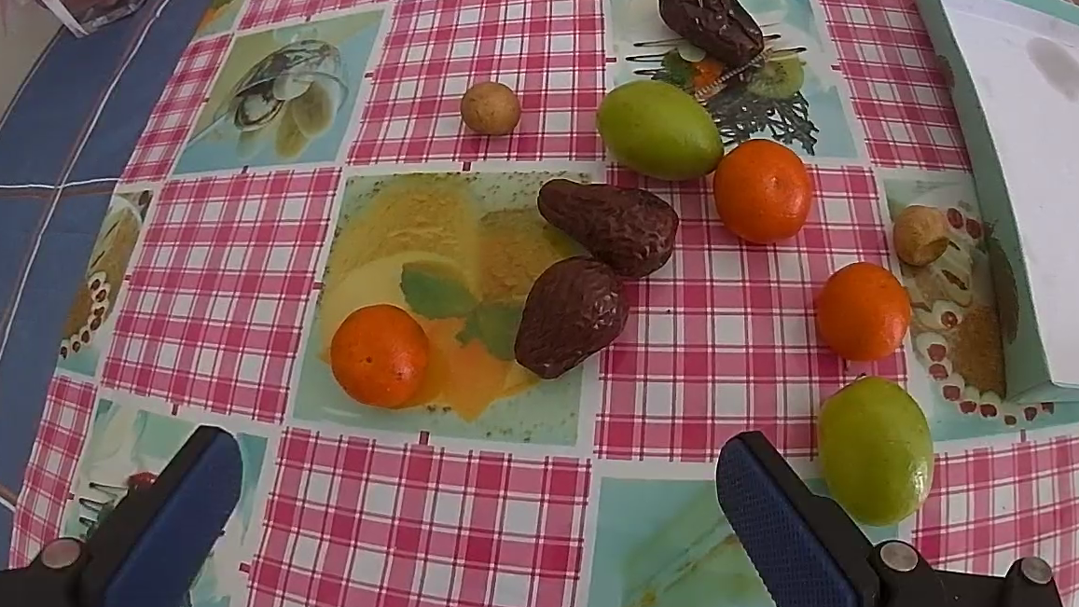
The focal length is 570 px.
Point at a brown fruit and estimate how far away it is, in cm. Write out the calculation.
Pixel: (628, 227)
Endpoints: (586, 249), (629, 188)
Apparent size = √((629 - 586)² + (249 - 188)²) = 75 px
Actual size ≈ 2.6 cm
Distance = focal length · actual size / apparent size = 570 · 2.6 / 75 = 19.8 cm
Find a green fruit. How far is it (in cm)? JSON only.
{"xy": [658, 130], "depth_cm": 20.2}
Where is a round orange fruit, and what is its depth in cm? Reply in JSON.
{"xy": [762, 185], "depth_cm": 18.2}
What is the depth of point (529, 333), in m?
0.190
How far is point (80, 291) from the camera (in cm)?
27.9
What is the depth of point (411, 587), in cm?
17.5
